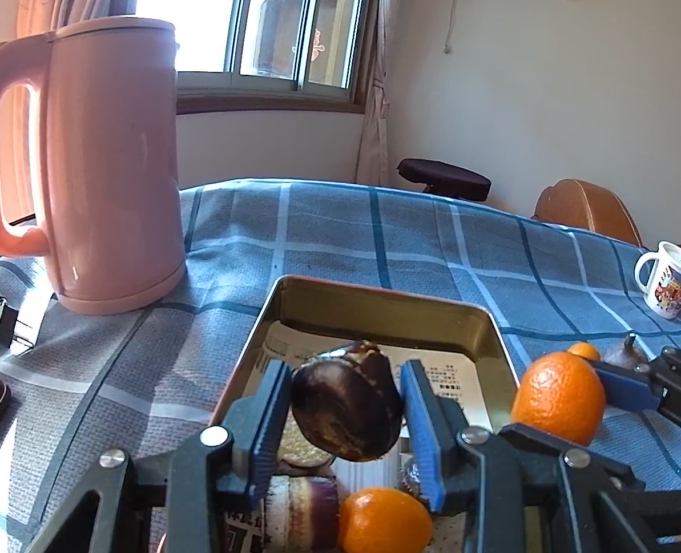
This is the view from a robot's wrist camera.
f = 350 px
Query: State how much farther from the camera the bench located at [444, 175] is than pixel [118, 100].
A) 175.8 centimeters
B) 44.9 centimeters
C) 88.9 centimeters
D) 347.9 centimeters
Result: A)
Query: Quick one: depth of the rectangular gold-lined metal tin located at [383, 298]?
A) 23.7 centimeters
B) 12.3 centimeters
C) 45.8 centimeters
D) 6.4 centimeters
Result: A)
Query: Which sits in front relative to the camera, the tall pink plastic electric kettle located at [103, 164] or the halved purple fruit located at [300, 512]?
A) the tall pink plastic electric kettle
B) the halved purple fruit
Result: B)
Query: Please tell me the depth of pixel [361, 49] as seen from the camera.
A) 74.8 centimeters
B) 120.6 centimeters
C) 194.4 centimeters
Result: C)
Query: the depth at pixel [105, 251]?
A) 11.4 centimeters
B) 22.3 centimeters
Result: B)
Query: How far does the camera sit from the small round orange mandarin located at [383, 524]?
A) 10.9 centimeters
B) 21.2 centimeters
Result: A)
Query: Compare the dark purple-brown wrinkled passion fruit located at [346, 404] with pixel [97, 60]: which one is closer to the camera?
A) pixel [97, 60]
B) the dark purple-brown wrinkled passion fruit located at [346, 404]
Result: B)
